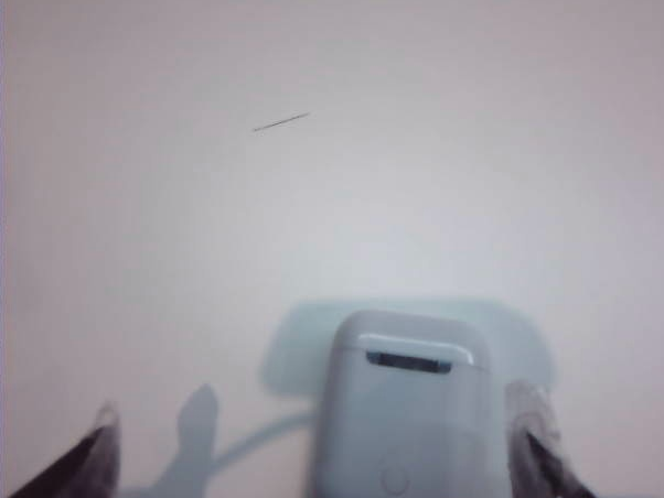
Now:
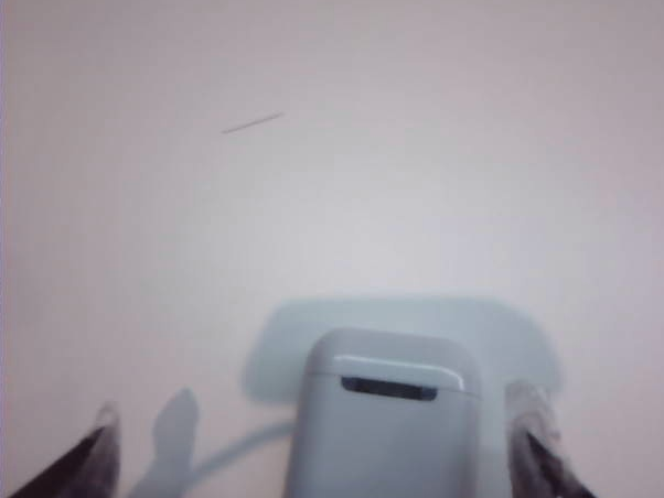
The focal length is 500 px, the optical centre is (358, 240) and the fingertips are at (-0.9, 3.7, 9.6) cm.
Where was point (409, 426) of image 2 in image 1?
[426, 397]
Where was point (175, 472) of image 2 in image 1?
[198, 462]
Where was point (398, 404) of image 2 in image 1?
[417, 377]
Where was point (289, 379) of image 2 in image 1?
[306, 373]
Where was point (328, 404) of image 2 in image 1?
[354, 377]
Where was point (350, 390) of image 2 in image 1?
[374, 364]
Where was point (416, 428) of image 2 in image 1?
[432, 398]
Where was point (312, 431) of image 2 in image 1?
[339, 403]
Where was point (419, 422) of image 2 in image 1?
[435, 393]
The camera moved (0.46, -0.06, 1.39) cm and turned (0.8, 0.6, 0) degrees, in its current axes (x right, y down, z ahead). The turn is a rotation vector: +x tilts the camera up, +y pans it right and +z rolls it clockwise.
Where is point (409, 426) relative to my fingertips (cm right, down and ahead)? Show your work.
Same point in image 1: (426, 397)
Lens distortion: small
With the camera's turn undone = (426, 397) rotated by (-0.8, -0.6, 0) degrees = (421, 404)
Disparity in y = 404 - 426 = -22 px
Pixels from centre = 404 - 240 = 164 px
Depth = (focal length · move down - pixels from centre · move ahead) / disparity = (500 · (-0.06) - 164 · 1.39) / (-22) = (-30 - 227.96) / (-22) = -257.96 / (-22) = 11.7 cm
Right of the camera = (x - centre x) · depth / focal length = (409 - 358) · 11.7 / 500 = 1.2 cm
Down from the camera = (y - centre y) · depth / focal length = (426 - 240) · 11.7 / 500 = 4.4 cm
From the fingertips = (right, down, depth) - fingertips = (1.2, 4.4, 11.7) - (-0.9, 3.7, 9.6) = (2.1, 0.7, 2.1) cm
Between the fingers? no
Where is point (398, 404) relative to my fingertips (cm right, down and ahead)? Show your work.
Same point in image 1: (417, 377)
Lens distortion: small
With the camera's turn undone = (417, 377) rotated by (-0.8, -0.6, 0) degrees = (412, 384)
Disparity in y = 384 - 404 = -20 px
Pixels from centre = 384 - 240 = 144 px
Depth = (focal length · move down - pixels from centre · move ahead) / disparity = (500 · (-0.06) - 144 · 1.39) / (-20) = (-30 - 200.16) / (-20) = -230.16 / (-20) = 11.5 cm
Right of the camera = (x - centre x) · depth / focal length = (398 - 358) · 11.5 / 500 = 0.9 cm
Down from the camera = (y - centre y) · depth / focal length = (404 - 240) · 11.5 / 500 = 3.8 cm
From the fingertips = (right, down, depth) - fingertips = (0.9, 3.8, 11.5) - (-0.9, 3.7, 9.6) = (1.8, 0.1, 1.9) cm
Between the fingers? no
